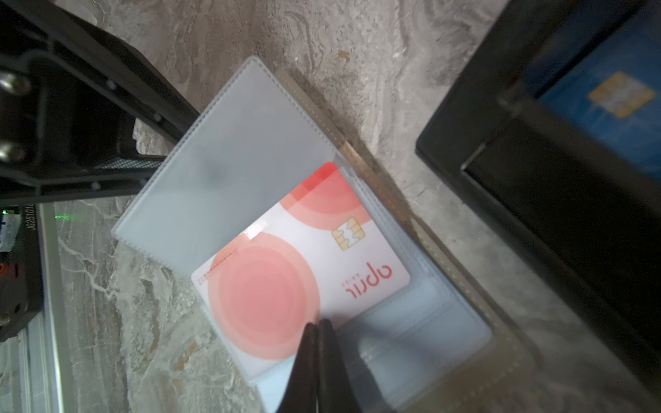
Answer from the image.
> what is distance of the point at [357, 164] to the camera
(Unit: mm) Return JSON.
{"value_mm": 111}
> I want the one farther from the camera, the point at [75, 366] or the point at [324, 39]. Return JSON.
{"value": "point at [75, 366]"}
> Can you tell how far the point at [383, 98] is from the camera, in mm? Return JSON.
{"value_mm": 111}
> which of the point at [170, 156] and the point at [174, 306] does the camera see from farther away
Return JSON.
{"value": "point at [174, 306]"}
